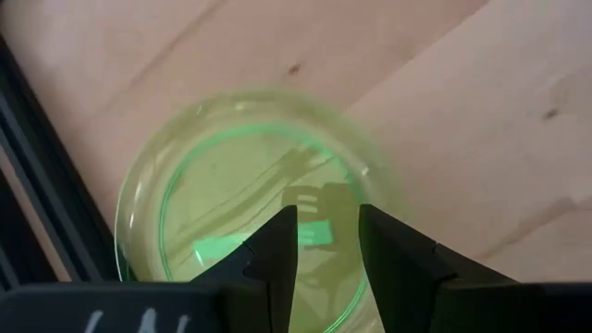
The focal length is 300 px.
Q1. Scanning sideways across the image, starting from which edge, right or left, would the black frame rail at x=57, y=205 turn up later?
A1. Right.

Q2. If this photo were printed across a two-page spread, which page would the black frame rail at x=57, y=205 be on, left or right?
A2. Left.

